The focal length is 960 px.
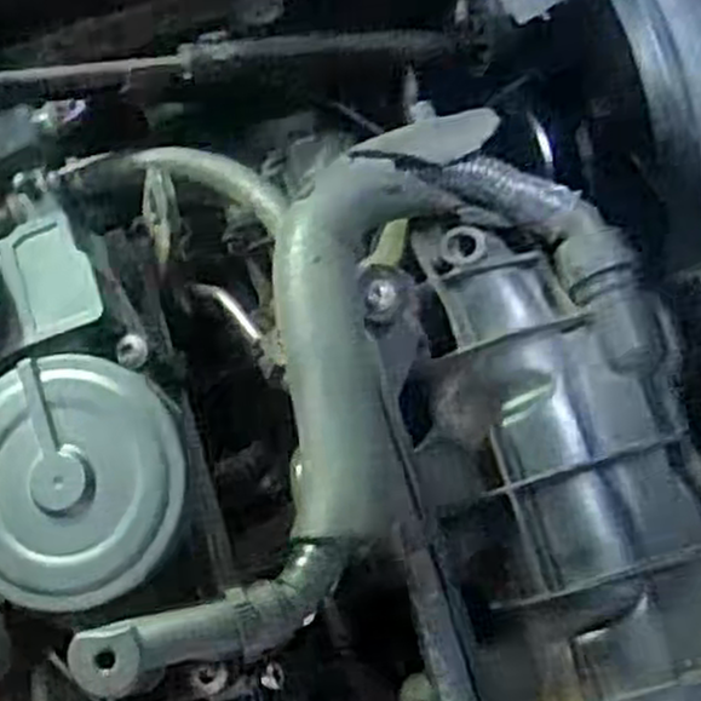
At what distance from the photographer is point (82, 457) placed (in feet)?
1.082

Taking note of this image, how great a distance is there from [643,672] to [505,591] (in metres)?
0.060

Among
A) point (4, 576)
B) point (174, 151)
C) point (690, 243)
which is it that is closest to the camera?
point (4, 576)

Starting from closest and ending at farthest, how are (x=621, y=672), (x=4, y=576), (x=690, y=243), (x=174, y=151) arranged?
(x=4, y=576)
(x=621, y=672)
(x=174, y=151)
(x=690, y=243)

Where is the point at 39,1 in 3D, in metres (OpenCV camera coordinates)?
(-0.141, -0.156, 0.435)

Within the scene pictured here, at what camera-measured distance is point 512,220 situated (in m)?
0.401

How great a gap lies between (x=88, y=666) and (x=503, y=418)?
18.9cm

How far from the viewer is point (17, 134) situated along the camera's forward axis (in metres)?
0.372

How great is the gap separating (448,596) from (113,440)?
0.143 m

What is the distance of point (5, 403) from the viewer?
0.335 m

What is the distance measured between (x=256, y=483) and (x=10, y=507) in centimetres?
13.2

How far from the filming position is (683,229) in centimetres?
64.7

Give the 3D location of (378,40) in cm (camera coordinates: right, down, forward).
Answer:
(1.2, -14.1, 45.8)

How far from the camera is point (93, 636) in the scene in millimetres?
311

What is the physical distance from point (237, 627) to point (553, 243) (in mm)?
199

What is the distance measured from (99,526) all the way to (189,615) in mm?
44

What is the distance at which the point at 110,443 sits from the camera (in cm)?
33.1

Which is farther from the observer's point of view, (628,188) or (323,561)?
(628,188)

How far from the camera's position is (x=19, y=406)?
334mm

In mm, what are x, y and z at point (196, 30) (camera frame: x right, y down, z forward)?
(-74, -152, 468)

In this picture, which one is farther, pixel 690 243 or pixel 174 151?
pixel 690 243

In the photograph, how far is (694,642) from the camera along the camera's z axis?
0.363 m

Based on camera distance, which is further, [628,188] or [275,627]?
[628,188]
